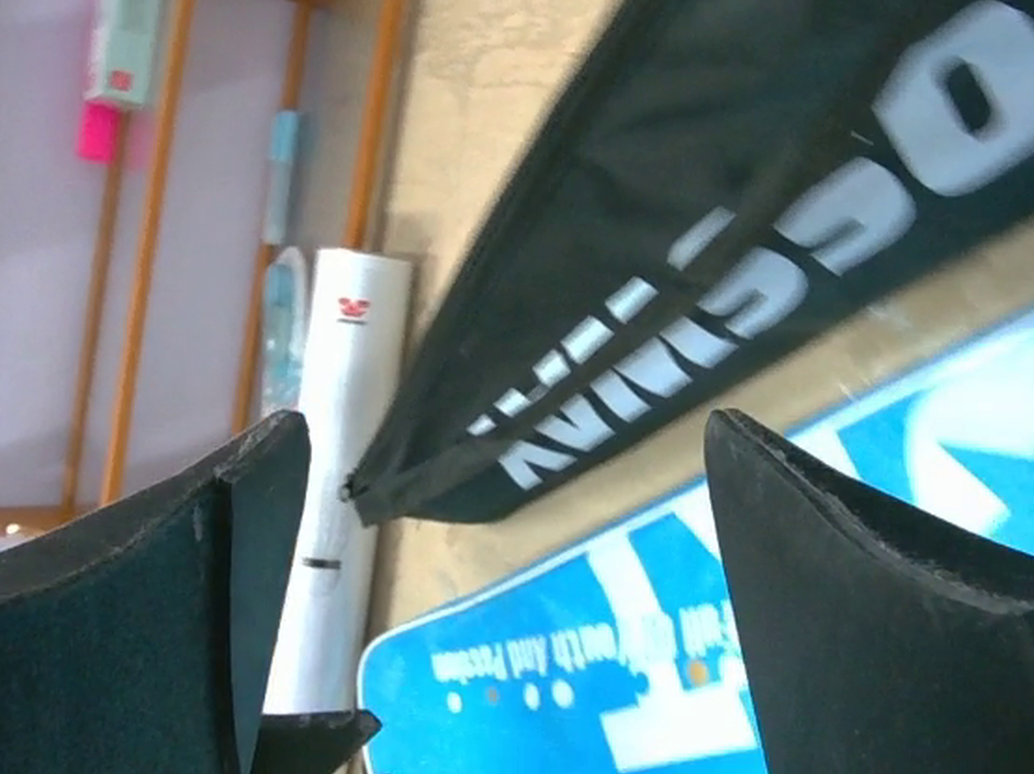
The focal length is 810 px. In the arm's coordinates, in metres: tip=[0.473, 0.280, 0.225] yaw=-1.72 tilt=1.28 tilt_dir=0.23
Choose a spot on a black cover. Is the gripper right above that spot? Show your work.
Black cover: at (898, 53)
Going straight down, the gripper lands at: (969, 461)
Offset right in the image ≈ 0.039 m, ignoring height (the point only appears left of the landing spot because of the viewpoint)
Offset up in the image ≈ 0.092 m
Image right, in the arm's axes = (cos(yaw), sin(yaw)) = (cos(-1.72), sin(-1.72)) = (-0.149, -0.989)
Image up, in the arm's axes = (-sin(yaw), cos(yaw)) = (0.989, -0.149)
Move = offset right * image right + offset up * image up = 0.039 * (-0.149, -0.989) + 0.092 * (0.989, -0.149) = (0.085, -0.052) m
Target = tip + move = (0.473, 0.280) + (0.085, -0.052) = (0.558, 0.228) m
Distance to move = sqrt(0.085^2 + (-0.052)^2) = 0.100 m
Lined up (within 0.02 m)? 0.100 >= 0.02, so no
